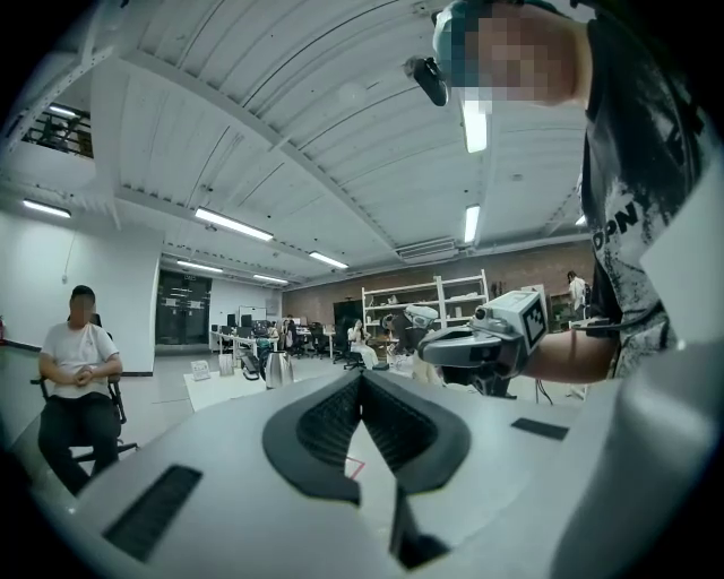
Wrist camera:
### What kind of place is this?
An open office or workshop

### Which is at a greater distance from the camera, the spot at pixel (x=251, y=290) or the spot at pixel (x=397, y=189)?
the spot at pixel (x=251, y=290)

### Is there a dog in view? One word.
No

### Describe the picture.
A fisheye view past a gripper's dark jaws shows a person in a black patterned shirt holding a device, with someone in a white shirt seated on the left and desks and shelves behind.

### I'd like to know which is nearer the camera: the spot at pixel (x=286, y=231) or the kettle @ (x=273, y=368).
Going with the kettle @ (x=273, y=368).

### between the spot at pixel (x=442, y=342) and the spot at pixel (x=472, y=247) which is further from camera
The spot at pixel (x=472, y=247), by depth.

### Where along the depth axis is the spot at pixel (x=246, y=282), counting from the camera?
Around 5.00m.

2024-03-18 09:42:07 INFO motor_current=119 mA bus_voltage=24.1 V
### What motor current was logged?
The logged motor current was 119 mA.

